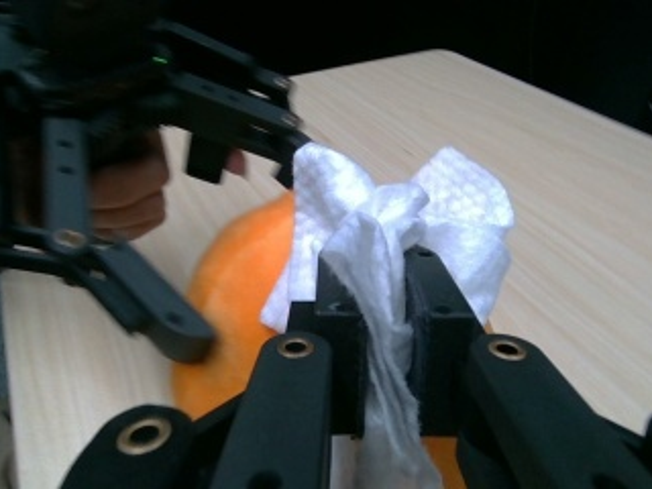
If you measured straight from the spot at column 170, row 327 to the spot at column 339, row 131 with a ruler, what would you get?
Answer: approx. 37.1cm
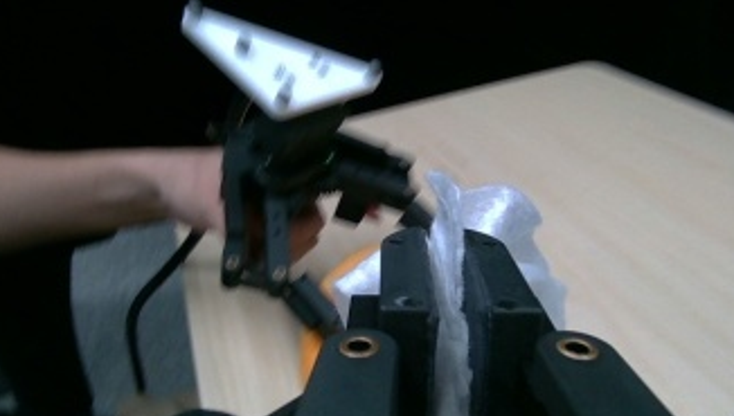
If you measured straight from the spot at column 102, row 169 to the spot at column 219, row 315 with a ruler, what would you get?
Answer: approx. 12.7cm
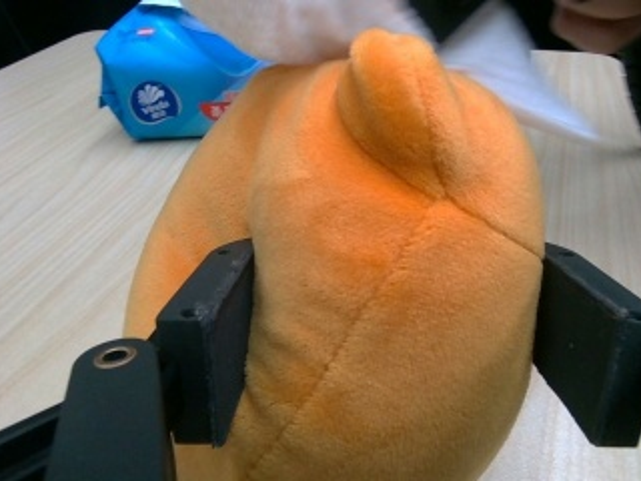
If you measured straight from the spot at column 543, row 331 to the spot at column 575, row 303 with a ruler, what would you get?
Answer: approx. 1.2cm
